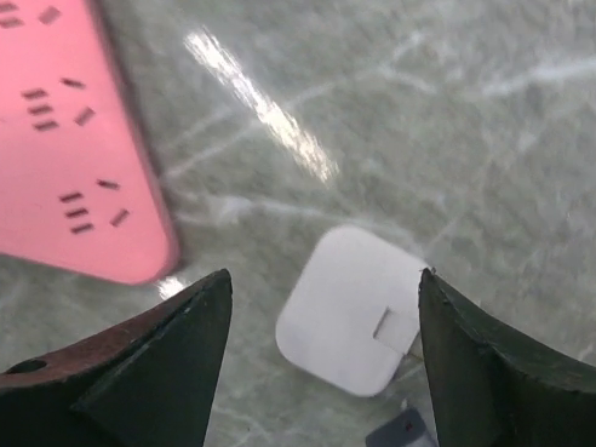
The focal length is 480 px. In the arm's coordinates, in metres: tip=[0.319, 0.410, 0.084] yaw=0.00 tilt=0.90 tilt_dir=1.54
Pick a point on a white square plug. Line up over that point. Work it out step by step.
White square plug: pixel (353, 322)
Where the gripper would land: (324, 271)
Error right in the picture ≈ 0.012 m
Error up in the picture ≈ -0.022 m
Picture right, in the arm's axes = (cos(yaw), sin(yaw)) = (cos(0.00), sin(0.00)) = (1.000, 0.000)
Picture up, in the arm's axes = (-sin(yaw), cos(yaw)) = (0.000, 1.000)
Move = error right × picture right + error up × picture up = 0.012 × (1.000, 0.000) + (-0.022) × (0.000, 1.000) = (0.012, -0.022) m
Target = tip + move = (0.319, 0.410) + (0.012, -0.022) = (0.331, 0.388) m
Distance to move = √(0.012² + (-0.022)²) = 0.025 m
Lined up to begin with (within 0.02 m)? 0.025 ≥ 0.02, so no
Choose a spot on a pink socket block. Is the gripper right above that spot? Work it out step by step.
Pink socket block: pixel (40, 119)
Where the gripper would land: (324, 271)
Error right in the picture ≈ -0.108 m
Error up in the picture ≈ 0.060 m
Picture right, in the arm's axes = (cos(yaw), sin(yaw)) = (cos(0.00), sin(0.00)) = (1.000, 0.000)
Picture up, in the arm's axes = (-sin(yaw), cos(yaw)) = (0.000, 1.000)
Move = error right × picture right + error up × picture up = -0.108 × (1.000, 0.000) + 0.060 × (0.000, 1.000) = (-0.108, 0.060) m
Target = tip + move = (0.319, 0.410) + (-0.108, 0.060) = (0.211, 0.470) m
Distance to move = √((-0.108)² + 0.060²) = 0.124 m
Lined up (within 0.02 m)? 0.124 ≥ 0.02, so no
